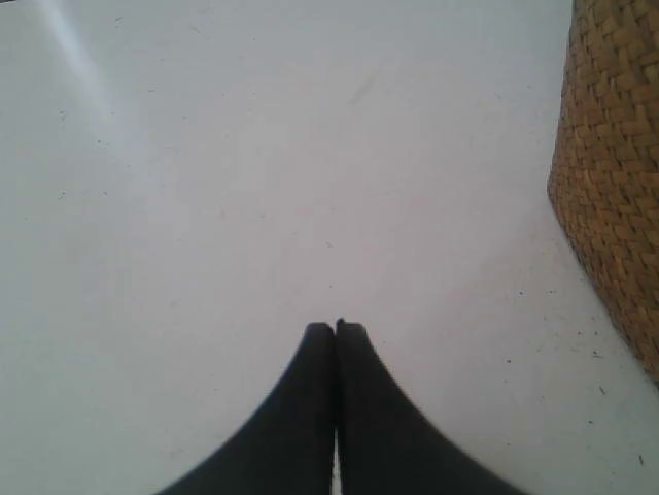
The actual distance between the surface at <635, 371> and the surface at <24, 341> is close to 309 mm.
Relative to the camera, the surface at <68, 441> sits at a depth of 239 mm.
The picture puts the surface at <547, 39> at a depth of 442 mm.
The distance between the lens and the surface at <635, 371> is 228 mm.
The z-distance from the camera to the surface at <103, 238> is 331 mm.
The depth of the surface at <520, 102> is 382 mm.
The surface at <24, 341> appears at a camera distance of 281 mm.
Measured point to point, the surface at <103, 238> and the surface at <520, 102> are 311 mm apart.
